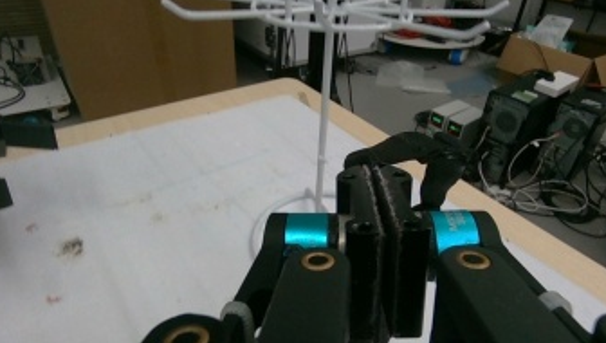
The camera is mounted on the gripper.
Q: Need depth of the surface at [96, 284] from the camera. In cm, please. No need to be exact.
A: 32 cm
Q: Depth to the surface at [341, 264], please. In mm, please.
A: 67 mm
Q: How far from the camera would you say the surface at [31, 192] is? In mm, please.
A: 417 mm
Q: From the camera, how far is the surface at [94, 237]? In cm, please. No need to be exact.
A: 36 cm
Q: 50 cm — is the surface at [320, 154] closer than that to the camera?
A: yes
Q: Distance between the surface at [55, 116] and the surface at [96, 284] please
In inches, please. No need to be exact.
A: 75 in
